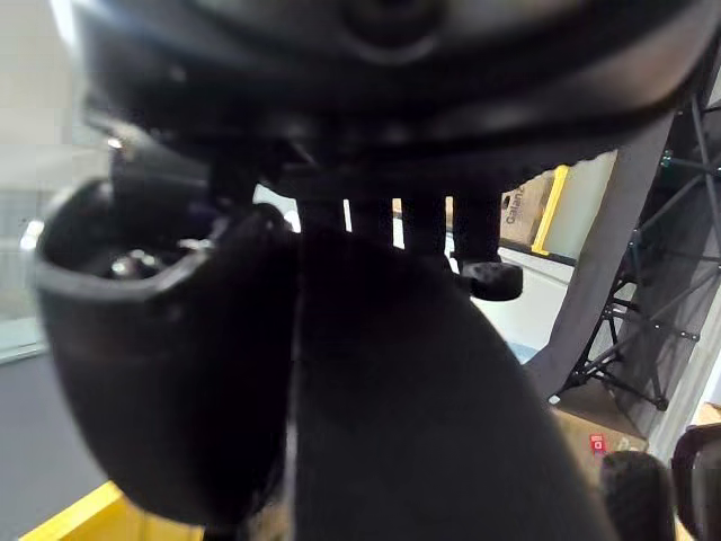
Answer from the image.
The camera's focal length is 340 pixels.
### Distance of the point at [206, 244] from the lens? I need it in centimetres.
5.0 centimetres

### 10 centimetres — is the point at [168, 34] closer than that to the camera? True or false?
True

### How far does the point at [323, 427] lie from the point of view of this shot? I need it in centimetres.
4.4 centimetres

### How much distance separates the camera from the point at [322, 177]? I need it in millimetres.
69 millimetres

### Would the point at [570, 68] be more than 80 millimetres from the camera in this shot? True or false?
False

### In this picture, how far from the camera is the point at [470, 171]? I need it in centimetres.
6.9 centimetres

